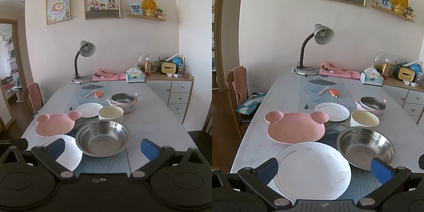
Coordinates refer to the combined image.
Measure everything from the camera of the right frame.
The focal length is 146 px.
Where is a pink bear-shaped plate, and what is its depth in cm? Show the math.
Location: (295, 127)
Endpoints: (267, 127), (324, 127)
Apparent size = 324 - 267 = 57 px
Actual size: about 19.9 cm
Distance = focal length * actual size / apparent size = 146 * 19.9 / 57 = 51.0 cm
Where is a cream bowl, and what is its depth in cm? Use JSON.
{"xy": [364, 120], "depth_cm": 57.8}
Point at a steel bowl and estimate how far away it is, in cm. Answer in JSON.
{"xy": [365, 150], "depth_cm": 48.0}
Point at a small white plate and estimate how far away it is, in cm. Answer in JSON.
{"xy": [332, 111], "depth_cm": 65.6}
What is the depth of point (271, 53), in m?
1.152
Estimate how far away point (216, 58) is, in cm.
197.2
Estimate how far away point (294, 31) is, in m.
1.064
